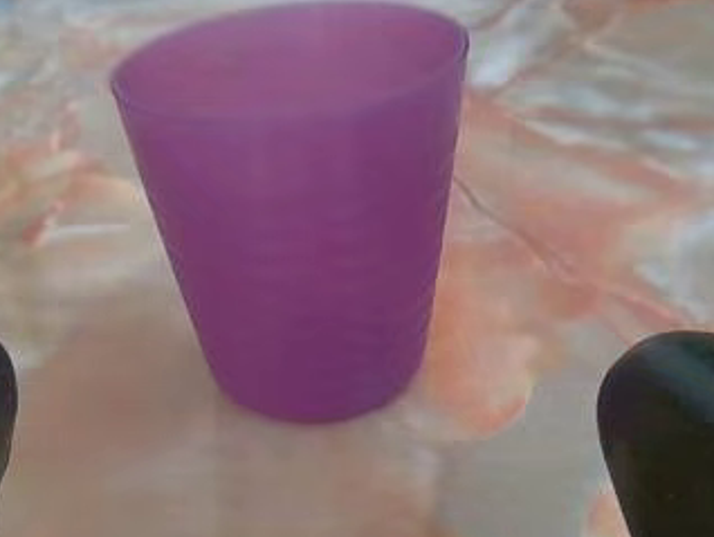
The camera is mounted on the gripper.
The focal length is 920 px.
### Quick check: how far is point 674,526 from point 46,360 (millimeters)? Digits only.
195

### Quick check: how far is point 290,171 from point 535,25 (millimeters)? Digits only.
326

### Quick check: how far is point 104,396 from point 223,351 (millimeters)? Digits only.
43

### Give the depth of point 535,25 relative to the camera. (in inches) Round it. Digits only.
18

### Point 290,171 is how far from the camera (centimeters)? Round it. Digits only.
17

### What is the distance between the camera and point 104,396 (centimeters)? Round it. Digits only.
23

